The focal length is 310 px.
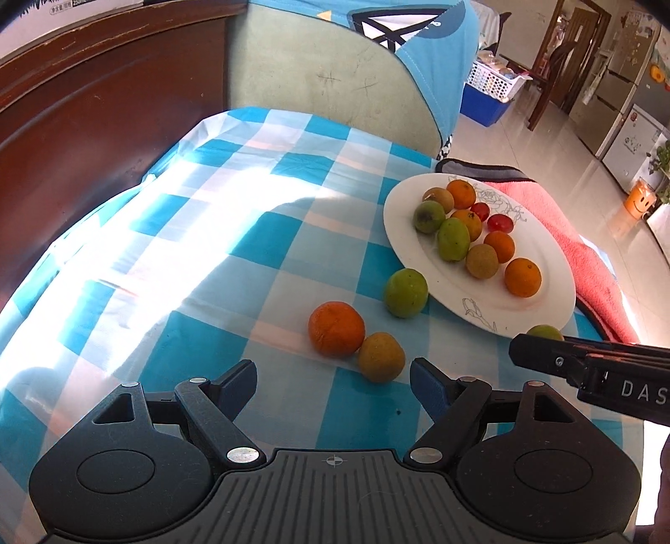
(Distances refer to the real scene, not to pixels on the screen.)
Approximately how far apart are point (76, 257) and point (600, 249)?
0.631 metres

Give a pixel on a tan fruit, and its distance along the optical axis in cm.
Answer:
(380,357), 16.6 cm

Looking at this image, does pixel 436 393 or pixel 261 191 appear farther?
pixel 261 191

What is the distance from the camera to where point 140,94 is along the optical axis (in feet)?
0.688

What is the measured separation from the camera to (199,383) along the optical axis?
9.9cm

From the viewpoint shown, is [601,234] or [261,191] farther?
[601,234]

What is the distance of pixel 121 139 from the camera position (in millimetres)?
216

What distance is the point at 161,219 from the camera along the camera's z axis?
0.235 m

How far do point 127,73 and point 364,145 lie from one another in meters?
0.282

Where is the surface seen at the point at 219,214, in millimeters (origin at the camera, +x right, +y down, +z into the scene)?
(-99, -64, 247)

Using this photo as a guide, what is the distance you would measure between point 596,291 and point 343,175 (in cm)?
29.5

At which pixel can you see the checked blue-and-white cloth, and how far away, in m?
(259, 234), 0.238 m

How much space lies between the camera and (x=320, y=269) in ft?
0.741

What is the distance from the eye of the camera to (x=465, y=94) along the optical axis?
136.3cm

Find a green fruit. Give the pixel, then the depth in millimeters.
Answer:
(405, 292), 195 millimeters

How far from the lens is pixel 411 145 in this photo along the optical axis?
375mm

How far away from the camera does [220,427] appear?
0.069 m

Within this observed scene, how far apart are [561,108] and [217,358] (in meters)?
4.766

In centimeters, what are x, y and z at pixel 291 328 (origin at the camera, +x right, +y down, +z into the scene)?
(-2.8, 2.5, 19.4)

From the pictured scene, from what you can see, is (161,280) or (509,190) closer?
(161,280)
